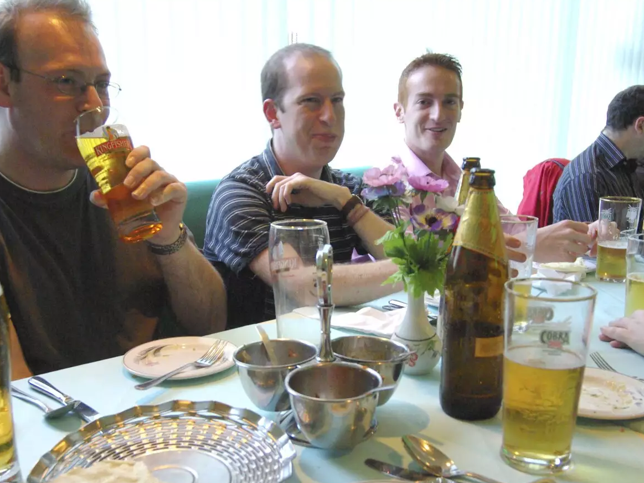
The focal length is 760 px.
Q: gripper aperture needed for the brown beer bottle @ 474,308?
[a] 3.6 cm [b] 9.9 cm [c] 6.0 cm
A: c
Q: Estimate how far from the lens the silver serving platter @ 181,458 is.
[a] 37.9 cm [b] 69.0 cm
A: b
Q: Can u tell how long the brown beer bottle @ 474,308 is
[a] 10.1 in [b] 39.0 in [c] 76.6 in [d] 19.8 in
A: a
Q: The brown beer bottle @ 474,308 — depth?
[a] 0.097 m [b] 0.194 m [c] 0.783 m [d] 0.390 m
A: c
